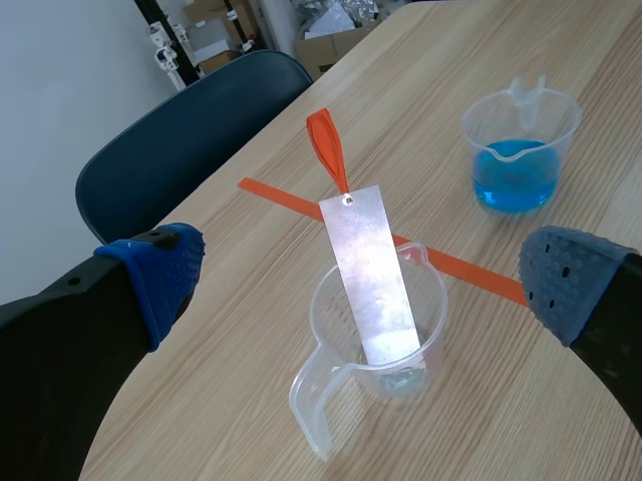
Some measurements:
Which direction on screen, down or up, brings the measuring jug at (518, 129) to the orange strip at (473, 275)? down
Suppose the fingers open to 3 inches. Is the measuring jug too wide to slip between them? yes
